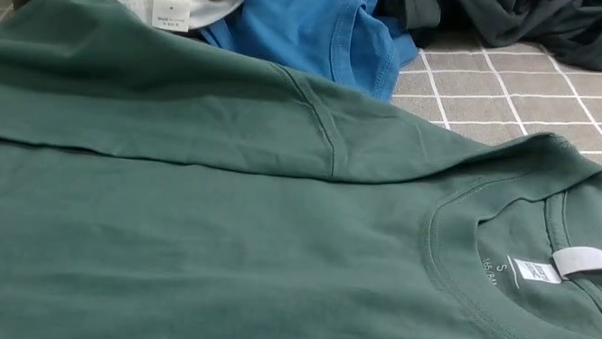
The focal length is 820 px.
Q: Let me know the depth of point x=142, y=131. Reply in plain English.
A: It's roughly 52.0 centimetres from the lens.
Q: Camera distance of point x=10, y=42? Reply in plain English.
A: Point x=10, y=42 sits about 55.3 centimetres away.
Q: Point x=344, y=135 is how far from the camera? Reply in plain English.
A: Depth: 51.4 centimetres.
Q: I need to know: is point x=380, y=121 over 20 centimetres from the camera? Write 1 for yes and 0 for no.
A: 1
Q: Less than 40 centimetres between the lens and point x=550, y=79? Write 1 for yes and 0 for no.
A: 0
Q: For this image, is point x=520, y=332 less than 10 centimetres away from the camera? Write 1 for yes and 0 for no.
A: 0
